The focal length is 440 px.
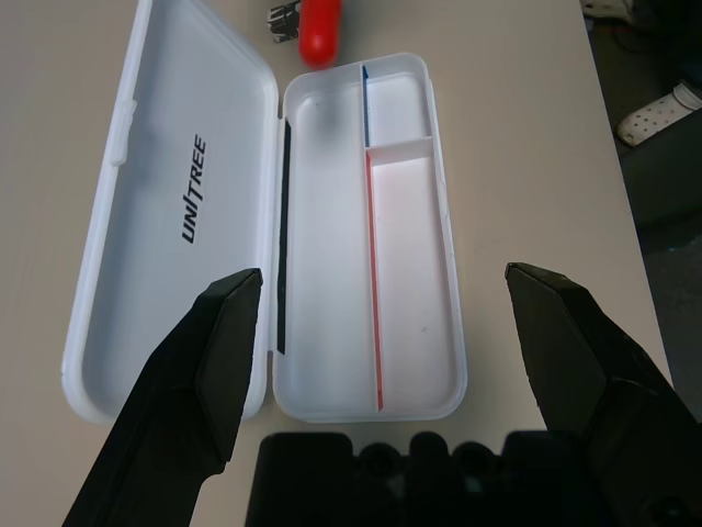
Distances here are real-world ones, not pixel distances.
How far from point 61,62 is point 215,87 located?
0.693 ft

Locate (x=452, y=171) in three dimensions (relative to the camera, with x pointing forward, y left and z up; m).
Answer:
(0.231, -0.054, 0.050)

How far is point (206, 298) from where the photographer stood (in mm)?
99

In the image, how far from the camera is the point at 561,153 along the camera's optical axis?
22.0cm

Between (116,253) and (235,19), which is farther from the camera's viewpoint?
(235,19)

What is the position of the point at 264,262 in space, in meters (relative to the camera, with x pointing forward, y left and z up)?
(0.217, 0.043, 0.001)

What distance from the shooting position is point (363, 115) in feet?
0.81

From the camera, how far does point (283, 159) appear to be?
0.25m

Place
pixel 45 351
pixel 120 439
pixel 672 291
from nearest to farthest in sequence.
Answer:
pixel 120 439 → pixel 45 351 → pixel 672 291

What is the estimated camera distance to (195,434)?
0.08 m

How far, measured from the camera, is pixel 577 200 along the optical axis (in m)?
0.21

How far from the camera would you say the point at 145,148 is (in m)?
0.17

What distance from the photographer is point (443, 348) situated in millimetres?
196

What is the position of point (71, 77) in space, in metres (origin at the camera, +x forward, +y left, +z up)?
(0.329, 0.213, 0.144)

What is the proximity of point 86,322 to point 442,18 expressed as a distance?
0.26m

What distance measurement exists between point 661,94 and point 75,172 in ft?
4.08

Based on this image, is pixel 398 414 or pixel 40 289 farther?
pixel 40 289

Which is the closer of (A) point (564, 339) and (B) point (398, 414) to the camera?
(A) point (564, 339)

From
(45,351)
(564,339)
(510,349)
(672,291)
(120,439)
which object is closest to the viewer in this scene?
(120,439)

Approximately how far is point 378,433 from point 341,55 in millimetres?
230

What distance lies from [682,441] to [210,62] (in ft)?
0.76

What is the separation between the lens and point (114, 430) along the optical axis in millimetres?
70

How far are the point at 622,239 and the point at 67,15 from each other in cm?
44.1
